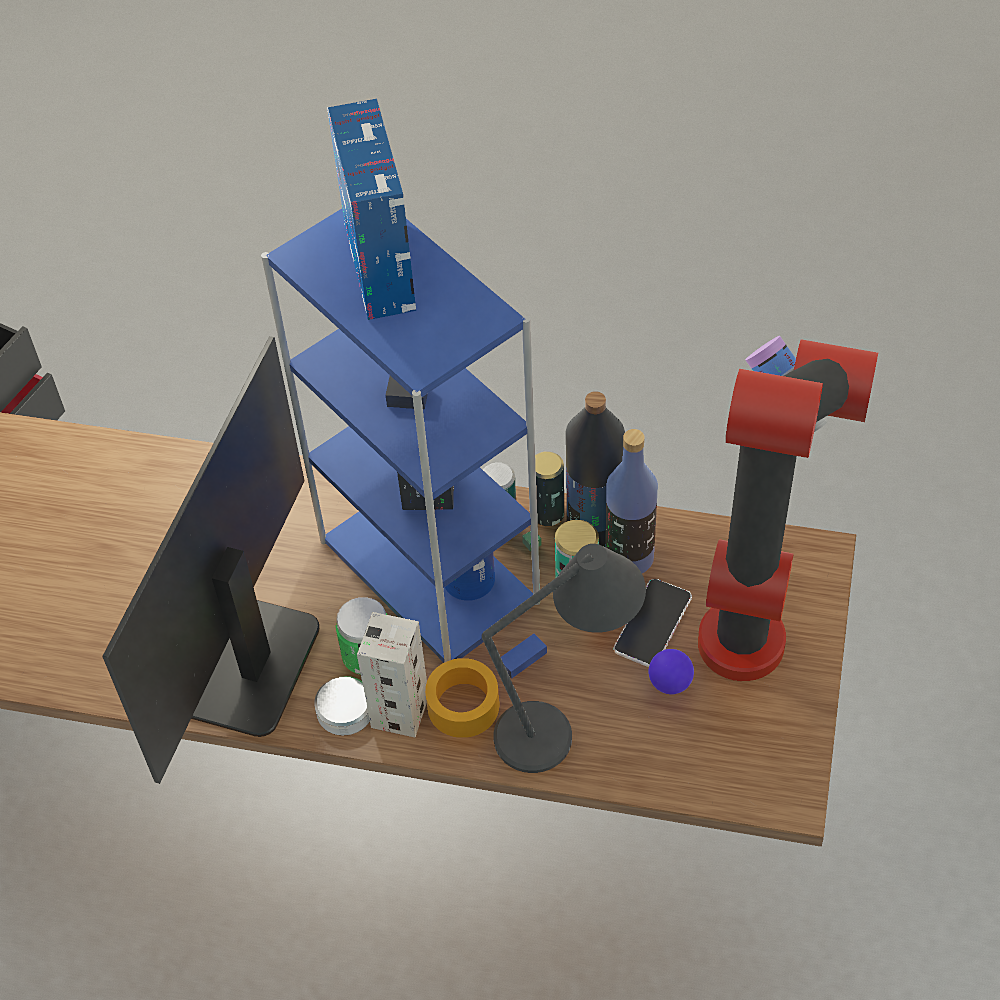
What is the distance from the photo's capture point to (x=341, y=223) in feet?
7.725

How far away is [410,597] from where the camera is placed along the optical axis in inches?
108.79

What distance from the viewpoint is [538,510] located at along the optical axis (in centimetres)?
281.8

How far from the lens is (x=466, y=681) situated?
8.795 feet

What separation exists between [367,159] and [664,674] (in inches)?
35.81

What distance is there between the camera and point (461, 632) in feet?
8.932

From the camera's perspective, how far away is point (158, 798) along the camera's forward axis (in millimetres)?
3422

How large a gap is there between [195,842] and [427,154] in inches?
74.17

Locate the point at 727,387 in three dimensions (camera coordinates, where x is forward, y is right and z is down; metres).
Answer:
(3.966, 0.502, -0.248)

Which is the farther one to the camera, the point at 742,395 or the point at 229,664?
the point at 229,664

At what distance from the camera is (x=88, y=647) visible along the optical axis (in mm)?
2749

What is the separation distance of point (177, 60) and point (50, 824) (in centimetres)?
218.1

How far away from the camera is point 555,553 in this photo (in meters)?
2.715

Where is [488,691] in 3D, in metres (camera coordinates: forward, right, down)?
(2.622, -0.017, 0.280)

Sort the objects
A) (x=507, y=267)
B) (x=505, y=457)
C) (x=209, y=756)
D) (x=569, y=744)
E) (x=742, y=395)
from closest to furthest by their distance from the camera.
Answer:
(x=742, y=395)
(x=569, y=744)
(x=209, y=756)
(x=505, y=457)
(x=507, y=267)

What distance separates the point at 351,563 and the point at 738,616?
621 millimetres

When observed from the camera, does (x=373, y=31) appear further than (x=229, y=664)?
Yes
